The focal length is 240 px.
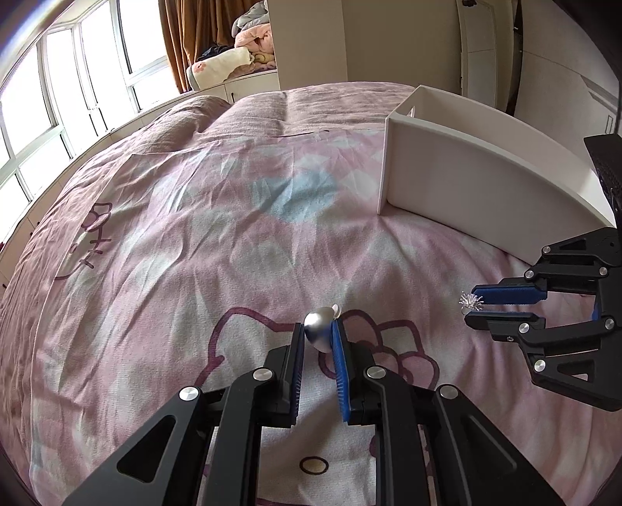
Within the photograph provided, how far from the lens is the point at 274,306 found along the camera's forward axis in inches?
5.82

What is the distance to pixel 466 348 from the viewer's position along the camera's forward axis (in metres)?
0.138

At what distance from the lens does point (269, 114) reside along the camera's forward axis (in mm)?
435

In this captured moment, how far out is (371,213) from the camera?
0.218 metres

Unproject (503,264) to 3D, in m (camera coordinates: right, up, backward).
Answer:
(0.182, 0.004, -0.177)

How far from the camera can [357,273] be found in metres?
0.168

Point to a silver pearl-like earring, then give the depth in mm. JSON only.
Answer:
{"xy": [320, 326], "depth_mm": 121}

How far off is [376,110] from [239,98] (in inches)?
52.65

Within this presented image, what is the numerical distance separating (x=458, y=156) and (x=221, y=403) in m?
0.208

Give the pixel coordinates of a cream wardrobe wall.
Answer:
[389, 39]

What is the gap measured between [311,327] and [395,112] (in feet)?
0.556

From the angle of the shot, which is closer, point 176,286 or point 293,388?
point 293,388

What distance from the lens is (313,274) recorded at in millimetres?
167

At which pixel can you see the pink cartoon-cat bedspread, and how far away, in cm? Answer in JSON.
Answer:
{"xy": [194, 234], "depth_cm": 18.6}

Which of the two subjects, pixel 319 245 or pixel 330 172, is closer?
pixel 319 245

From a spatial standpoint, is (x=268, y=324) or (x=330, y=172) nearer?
(x=268, y=324)

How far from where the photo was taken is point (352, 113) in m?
0.416

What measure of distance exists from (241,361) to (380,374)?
0.082m

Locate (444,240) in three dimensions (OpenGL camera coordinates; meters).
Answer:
(0.118, 0.025, -0.192)

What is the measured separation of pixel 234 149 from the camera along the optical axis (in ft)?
0.938
